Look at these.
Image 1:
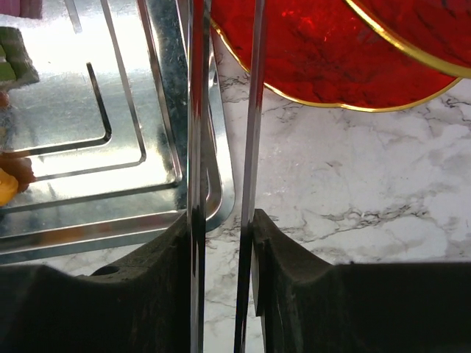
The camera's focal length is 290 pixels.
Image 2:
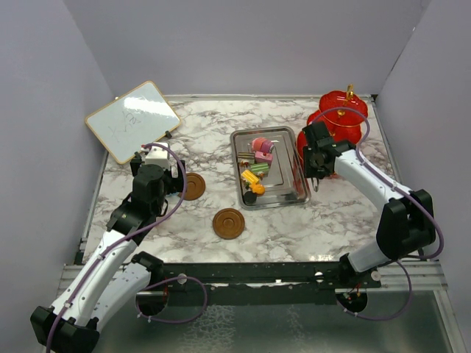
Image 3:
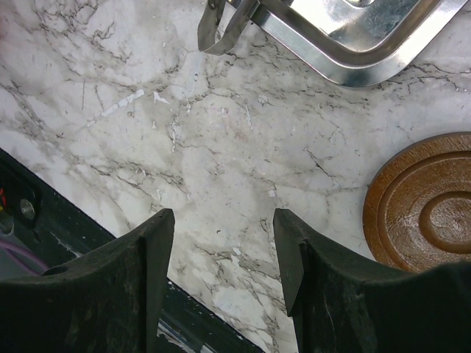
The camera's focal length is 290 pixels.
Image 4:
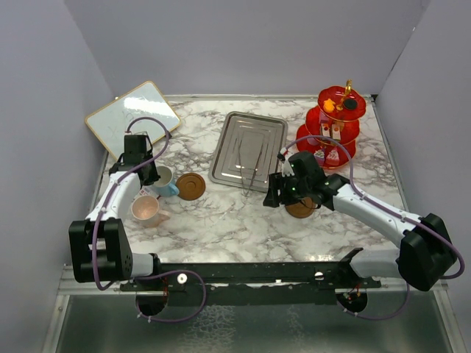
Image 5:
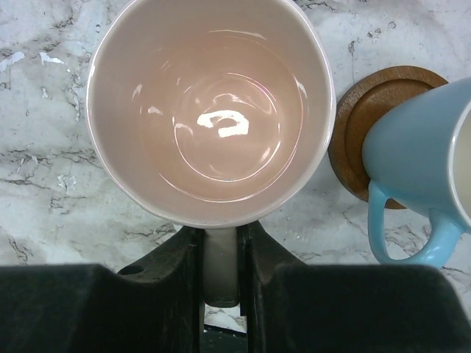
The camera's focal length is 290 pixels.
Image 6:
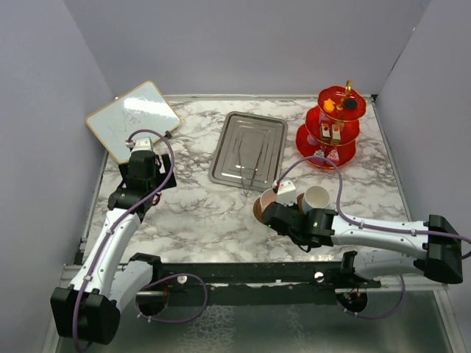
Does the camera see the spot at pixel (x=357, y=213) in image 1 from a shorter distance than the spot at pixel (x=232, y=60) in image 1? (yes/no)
No
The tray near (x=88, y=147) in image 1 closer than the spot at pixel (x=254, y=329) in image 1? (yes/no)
Yes
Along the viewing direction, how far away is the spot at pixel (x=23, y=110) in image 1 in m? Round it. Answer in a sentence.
Seen from the camera, the spot at pixel (x=23, y=110) in image 1 lies at a depth of 0.20m.
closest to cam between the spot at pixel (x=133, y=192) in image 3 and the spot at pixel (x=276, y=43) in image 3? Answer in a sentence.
Of the spot at pixel (x=133, y=192) in image 3 and the spot at pixel (x=276, y=43) in image 3, the camera is closer to the spot at pixel (x=276, y=43) in image 3.
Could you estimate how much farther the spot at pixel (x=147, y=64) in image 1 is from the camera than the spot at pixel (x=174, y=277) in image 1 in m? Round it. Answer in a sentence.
Taking the spot at pixel (x=174, y=277) in image 1 as the reference, the spot at pixel (x=147, y=64) in image 1 is farther away by 0.12m.
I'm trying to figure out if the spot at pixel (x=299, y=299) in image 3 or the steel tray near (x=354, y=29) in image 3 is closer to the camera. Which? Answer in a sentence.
Of the spot at pixel (x=299, y=299) in image 3 and the steel tray near (x=354, y=29) in image 3, the shallower in depth is the spot at pixel (x=299, y=299) in image 3.
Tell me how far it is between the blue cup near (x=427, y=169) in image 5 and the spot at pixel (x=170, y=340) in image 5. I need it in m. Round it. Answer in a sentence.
Between the blue cup near (x=427, y=169) in image 5 and the spot at pixel (x=170, y=340) in image 5, the distance is 0.13m.
